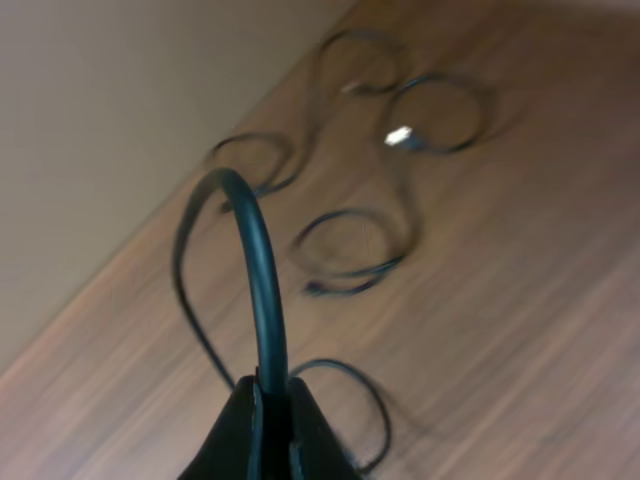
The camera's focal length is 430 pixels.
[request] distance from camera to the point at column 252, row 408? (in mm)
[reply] 74 millimeters
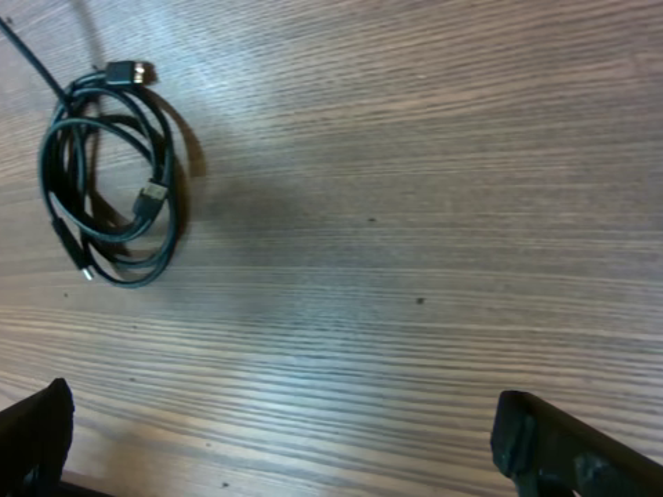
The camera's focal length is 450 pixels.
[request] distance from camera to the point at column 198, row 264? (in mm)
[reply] 316 millimeters
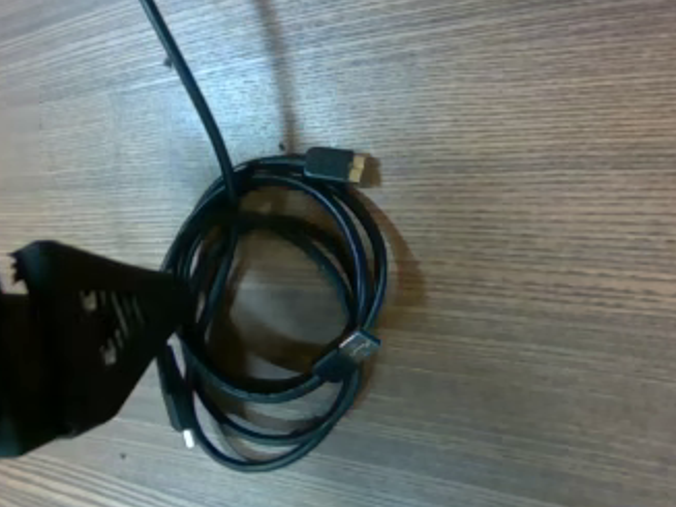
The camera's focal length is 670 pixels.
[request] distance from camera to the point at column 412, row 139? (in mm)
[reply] 290 millimeters
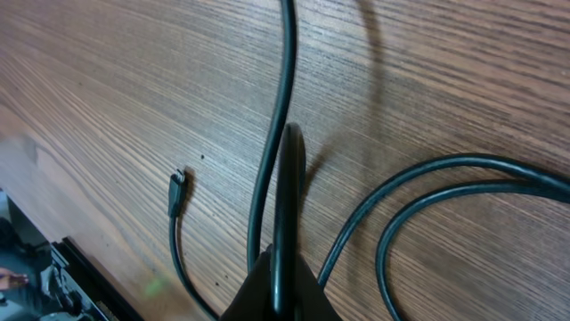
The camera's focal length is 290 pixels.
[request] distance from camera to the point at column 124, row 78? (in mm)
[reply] 238 millimeters
